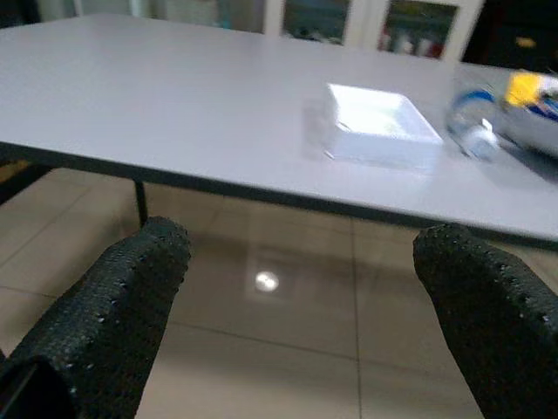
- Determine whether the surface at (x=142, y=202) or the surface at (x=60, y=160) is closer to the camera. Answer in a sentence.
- Checking the surface at (x=142, y=202) against the surface at (x=60, y=160), the one with less depth is the surface at (x=60, y=160).
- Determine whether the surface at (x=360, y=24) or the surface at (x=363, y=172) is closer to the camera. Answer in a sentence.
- Checking the surface at (x=360, y=24) against the surface at (x=363, y=172), the one with less depth is the surface at (x=363, y=172).
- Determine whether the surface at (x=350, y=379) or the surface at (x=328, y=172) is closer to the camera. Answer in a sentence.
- Checking the surface at (x=350, y=379) against the surface at (x=328, y=172), the one with less depth is the surface at (x=328, y=172).
